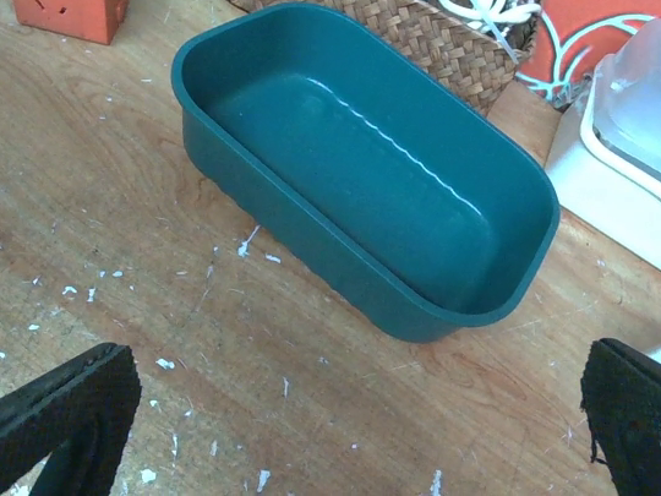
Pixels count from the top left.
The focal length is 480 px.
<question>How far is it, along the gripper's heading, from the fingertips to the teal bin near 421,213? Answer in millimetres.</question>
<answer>239</answer>
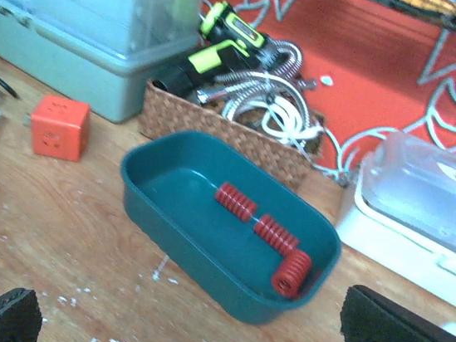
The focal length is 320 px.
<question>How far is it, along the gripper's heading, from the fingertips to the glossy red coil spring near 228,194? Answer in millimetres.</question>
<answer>304</answer>
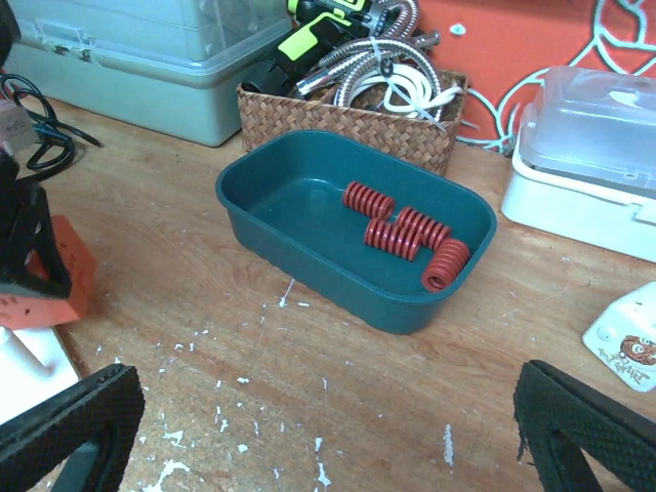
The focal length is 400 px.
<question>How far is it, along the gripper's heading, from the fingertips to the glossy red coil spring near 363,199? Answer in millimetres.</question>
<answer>330</answer>
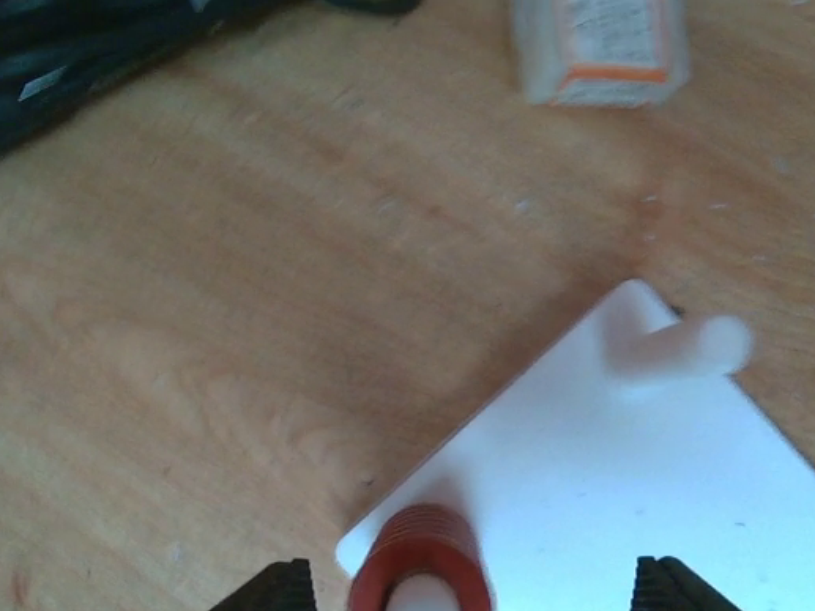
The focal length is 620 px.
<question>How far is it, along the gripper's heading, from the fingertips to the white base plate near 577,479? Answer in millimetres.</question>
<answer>75</answer>
